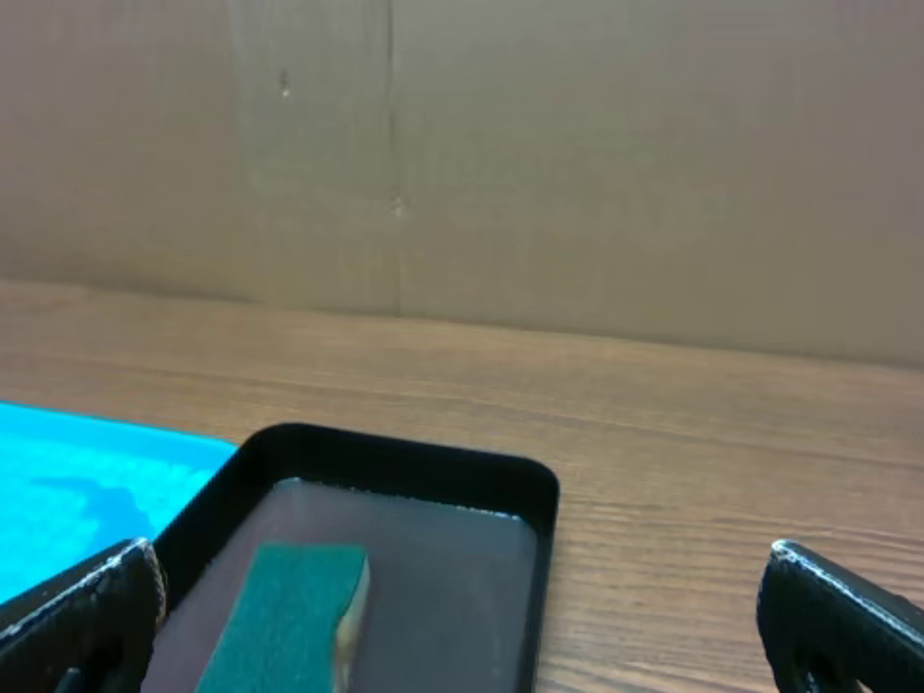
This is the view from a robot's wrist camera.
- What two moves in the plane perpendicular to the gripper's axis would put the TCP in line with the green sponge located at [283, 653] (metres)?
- 0.071 metres to the left, then 0.148 metres down
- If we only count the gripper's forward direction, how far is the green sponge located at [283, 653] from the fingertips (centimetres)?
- 10.5 centimetres
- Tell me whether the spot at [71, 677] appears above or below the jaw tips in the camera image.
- below
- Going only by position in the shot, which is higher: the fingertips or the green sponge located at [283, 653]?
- the fingertips
